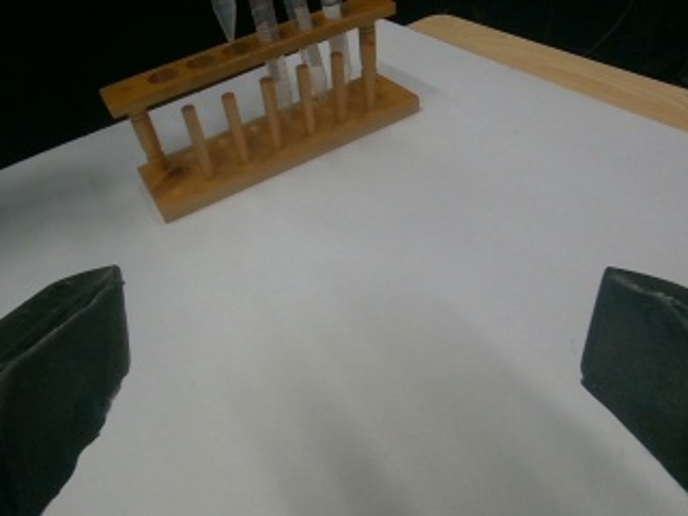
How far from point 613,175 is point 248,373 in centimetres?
28.2

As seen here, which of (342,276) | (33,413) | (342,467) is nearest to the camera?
(33,413)

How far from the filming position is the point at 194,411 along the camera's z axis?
0.778 feet

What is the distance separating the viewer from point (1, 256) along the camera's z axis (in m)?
0.330

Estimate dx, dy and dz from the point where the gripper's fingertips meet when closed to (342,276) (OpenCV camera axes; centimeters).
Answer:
(-0.1, 0.5, 18.3)

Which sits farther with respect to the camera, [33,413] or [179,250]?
[179,250]

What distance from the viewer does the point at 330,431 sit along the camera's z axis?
0.227 meters

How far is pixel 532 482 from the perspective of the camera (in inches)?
8.12

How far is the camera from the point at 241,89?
0.485 metres

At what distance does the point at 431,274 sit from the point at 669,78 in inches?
65.09

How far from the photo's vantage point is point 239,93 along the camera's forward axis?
47.9cm

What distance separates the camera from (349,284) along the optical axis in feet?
0.953

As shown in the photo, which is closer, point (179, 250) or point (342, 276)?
point (342, 276)

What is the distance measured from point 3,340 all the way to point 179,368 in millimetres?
208

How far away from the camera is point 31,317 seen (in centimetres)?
6.5

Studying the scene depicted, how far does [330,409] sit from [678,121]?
1.264ft

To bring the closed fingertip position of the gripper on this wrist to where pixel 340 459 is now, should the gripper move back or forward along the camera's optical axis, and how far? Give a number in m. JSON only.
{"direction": "forward", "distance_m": 0.105}

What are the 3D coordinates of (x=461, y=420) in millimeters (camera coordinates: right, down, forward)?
(55, 77, 227)

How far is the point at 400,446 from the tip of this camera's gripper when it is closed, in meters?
0.137

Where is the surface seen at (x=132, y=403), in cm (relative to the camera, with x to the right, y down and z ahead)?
(-11.4, 7.8, 24.2)

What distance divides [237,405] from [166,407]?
0.125ft

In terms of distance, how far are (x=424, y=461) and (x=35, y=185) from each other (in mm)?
391

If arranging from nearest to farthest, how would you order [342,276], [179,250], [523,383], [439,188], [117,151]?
[523,383] → [342,276] → [179,250] → [439,188] → [117,151]

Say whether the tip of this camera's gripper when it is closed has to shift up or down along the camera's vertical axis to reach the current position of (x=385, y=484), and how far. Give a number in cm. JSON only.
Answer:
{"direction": "down", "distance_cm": 9.4}

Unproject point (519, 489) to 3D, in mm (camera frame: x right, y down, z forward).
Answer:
(74, 99, 205)

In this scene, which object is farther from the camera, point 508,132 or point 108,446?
point 508,132

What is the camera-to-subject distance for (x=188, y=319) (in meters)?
0.280
